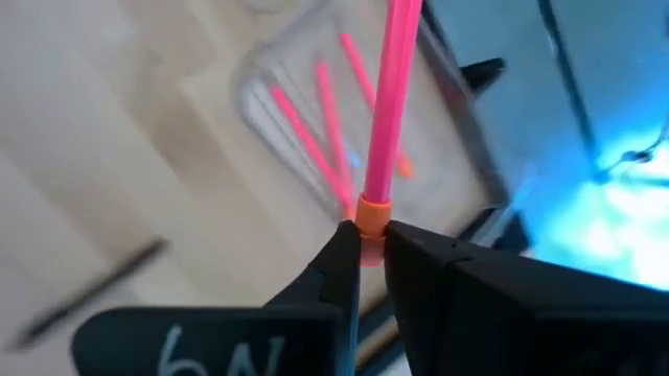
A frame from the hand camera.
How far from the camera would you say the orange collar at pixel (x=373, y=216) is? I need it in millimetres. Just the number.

99

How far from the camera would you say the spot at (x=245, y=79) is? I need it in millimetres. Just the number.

323

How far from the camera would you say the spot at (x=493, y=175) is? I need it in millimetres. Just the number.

421

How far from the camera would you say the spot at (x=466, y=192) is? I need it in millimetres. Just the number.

427

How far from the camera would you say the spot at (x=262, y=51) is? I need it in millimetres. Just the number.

325

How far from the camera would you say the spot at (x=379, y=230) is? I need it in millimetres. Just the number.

101

